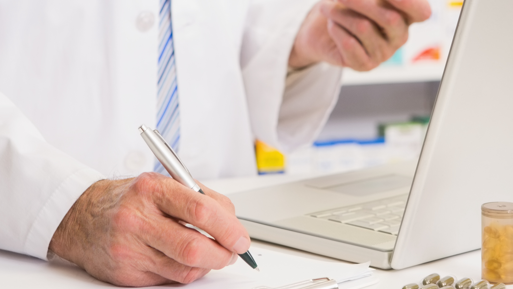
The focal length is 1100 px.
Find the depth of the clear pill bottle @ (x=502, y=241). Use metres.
0.794 metres.
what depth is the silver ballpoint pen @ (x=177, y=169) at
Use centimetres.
82.2 centimetres.
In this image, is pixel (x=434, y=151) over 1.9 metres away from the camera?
No.
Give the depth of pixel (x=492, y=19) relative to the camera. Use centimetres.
75.2 centimetres.
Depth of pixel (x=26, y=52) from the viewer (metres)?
1.243 metres.
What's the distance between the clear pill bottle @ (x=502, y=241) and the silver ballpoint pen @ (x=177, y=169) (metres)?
0.245 metres.
